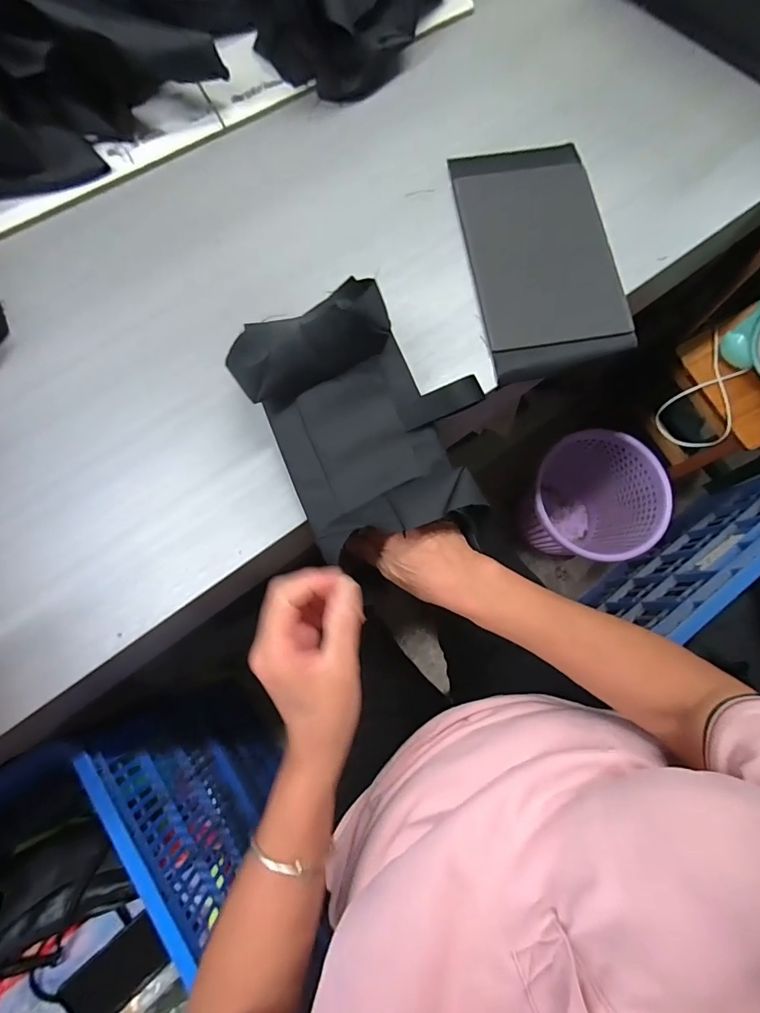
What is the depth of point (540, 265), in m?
0.484
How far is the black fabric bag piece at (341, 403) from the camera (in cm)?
40.4
